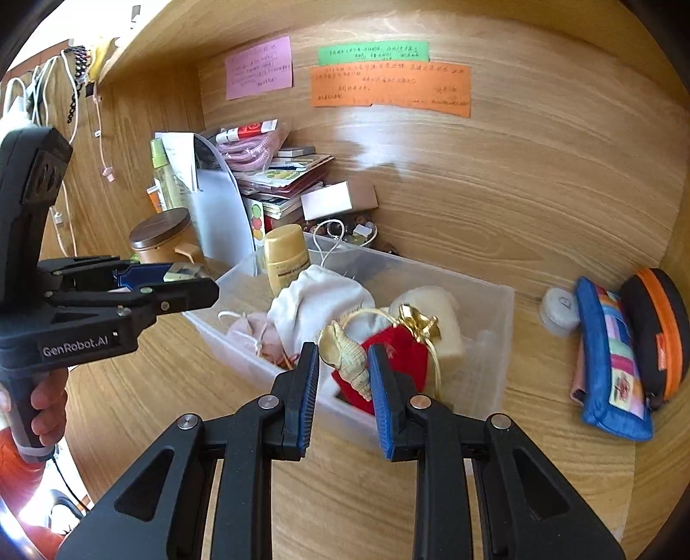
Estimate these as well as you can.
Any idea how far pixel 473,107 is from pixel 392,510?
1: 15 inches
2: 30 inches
1
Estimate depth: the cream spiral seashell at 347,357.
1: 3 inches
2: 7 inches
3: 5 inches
3
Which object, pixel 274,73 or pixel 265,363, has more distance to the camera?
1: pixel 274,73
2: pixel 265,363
1
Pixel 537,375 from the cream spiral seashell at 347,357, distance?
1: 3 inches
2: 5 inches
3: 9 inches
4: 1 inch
3
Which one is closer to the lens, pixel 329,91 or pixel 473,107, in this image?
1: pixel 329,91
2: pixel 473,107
2
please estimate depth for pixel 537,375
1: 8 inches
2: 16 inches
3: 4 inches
1
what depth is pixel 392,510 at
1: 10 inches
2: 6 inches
2
